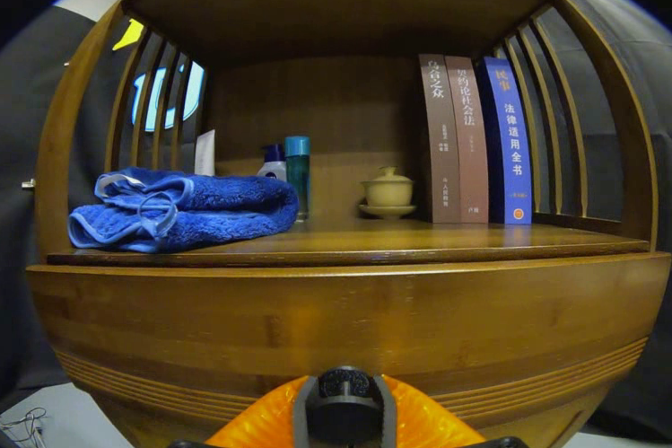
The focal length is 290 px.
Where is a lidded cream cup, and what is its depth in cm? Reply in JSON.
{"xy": [388, 191], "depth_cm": 38.8}
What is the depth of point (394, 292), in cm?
12.9
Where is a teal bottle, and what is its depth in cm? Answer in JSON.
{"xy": [297, 173], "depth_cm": 39.4}
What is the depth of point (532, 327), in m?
0.133
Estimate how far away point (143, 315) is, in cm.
12.9
